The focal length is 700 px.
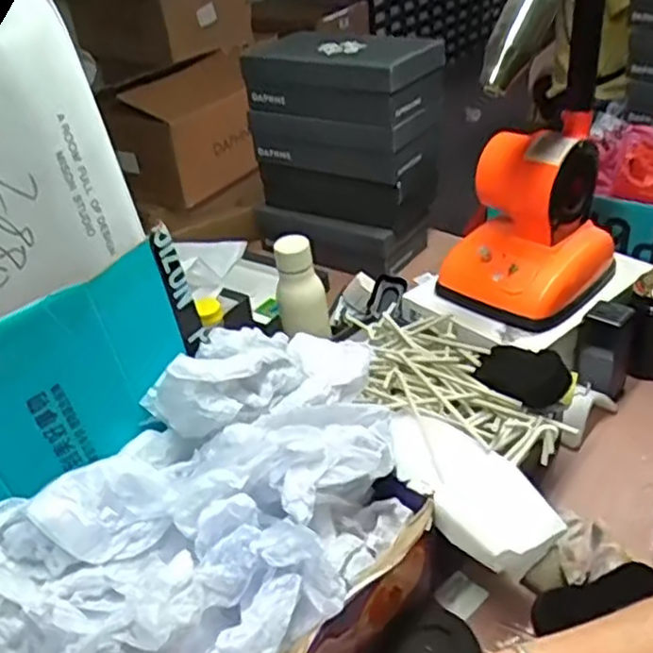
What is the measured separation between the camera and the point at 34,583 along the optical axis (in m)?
0.612

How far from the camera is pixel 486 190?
92.1cm

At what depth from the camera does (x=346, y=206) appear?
1.199m

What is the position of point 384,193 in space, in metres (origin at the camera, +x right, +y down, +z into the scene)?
(0.095, -0.217, 1.142)

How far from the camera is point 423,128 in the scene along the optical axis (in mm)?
1187

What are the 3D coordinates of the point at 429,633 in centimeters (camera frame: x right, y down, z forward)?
(10.0, 29.6, 67.3)

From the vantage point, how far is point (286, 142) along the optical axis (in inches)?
46.31

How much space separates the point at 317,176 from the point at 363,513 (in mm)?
671

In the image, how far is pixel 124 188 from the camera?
2.068 ft

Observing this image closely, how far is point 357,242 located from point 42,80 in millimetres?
722

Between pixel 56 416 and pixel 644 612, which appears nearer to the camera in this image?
pixel 644 612

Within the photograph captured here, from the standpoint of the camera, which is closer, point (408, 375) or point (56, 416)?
point (56, 416)

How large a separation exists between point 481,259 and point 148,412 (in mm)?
474

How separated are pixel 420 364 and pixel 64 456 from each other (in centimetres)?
41.5

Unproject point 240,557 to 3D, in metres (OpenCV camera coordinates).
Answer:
(-0.072, 0.192, 0.581)

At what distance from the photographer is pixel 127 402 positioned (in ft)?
2.309

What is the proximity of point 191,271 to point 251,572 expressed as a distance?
0.566 meters

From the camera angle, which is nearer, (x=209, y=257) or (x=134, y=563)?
(x=134, y=563)

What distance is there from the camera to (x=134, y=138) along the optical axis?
7.232 ft

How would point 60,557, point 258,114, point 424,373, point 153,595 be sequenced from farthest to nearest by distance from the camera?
point 258,114, point 424,373, point 60,557, point 153,595

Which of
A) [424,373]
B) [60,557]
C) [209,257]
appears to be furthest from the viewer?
[209,257]

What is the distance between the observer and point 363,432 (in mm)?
658

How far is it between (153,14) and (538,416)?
7.913ft
